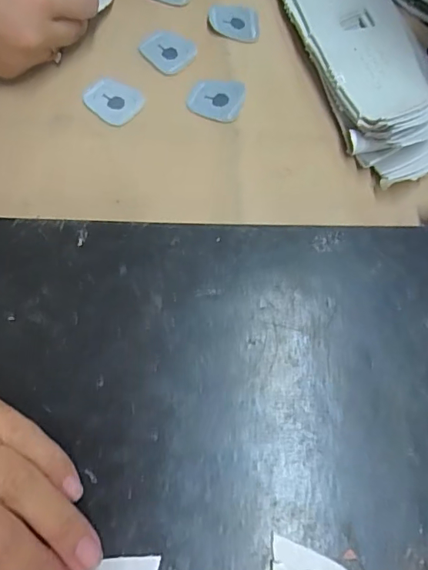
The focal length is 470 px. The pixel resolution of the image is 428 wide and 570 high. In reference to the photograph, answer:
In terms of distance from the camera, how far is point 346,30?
1.038 feet

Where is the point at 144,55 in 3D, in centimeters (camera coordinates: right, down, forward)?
(-5.0, -16.6, 32.7)

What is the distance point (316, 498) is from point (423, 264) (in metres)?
0.132

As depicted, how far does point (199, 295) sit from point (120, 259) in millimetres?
47

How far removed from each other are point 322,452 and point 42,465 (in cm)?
12.2

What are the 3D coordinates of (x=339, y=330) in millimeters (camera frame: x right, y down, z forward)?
(64, 23, 240)

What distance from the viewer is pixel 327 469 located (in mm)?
218

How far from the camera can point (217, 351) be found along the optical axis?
0.233 metres

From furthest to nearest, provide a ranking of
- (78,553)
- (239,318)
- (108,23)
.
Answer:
(108,23)
(239,318)
(78,553)

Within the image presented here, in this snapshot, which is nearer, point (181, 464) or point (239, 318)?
point (181, 464)

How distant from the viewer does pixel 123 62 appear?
0.326 meters

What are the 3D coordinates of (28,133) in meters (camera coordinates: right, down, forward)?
(-0.121, -0.099, 0.297)

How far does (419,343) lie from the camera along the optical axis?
238 mm

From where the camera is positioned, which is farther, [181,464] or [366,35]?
[366,35]

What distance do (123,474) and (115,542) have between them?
0.026 m

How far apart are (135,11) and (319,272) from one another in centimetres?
25.4

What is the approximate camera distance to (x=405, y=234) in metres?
0.261

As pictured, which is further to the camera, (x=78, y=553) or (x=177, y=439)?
(x=177, y=439)

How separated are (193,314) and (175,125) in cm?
14.0

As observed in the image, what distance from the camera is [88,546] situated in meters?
0.194

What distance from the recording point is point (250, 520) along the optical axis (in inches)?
8.22

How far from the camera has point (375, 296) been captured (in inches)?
9.76

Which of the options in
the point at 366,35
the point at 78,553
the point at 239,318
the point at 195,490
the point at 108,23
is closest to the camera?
the point at 78,553
